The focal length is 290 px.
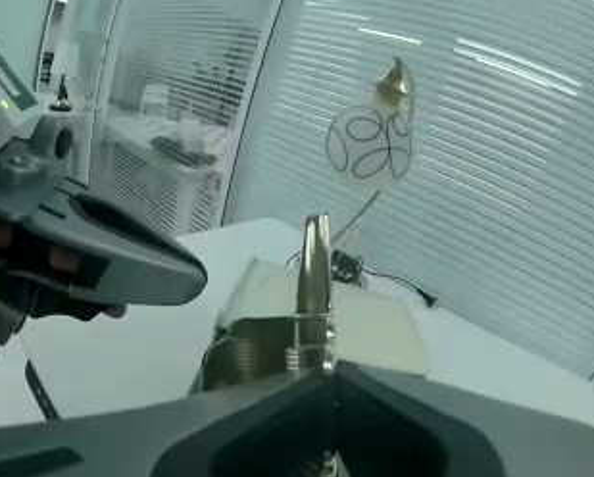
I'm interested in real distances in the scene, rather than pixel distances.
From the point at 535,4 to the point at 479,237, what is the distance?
506 millimetres

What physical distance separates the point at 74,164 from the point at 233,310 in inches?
75.43

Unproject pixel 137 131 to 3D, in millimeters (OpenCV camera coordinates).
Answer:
(-711, -455, 1167)

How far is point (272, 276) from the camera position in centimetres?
39.2

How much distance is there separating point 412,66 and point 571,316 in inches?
25.24

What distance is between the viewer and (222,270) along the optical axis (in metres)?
0.510

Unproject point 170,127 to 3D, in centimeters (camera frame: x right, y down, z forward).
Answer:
(-49.0, -41.2, 103.1)

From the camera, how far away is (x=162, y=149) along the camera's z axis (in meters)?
1.082

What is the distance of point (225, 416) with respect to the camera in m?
0.071

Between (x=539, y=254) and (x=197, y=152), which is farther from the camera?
(x=197, y=152)

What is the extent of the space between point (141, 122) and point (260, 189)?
0.727 m

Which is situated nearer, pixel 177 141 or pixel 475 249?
pixel 475 249

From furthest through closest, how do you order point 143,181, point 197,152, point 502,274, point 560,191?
point 143,181 → point 197,152 → point 502,274 → point 560,191

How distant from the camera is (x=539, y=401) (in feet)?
1.222

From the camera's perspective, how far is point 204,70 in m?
0.869

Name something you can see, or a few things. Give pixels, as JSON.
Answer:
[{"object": "container", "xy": [262, 351]}]

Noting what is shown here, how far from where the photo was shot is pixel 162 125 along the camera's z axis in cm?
105.4

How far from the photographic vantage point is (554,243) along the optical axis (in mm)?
446
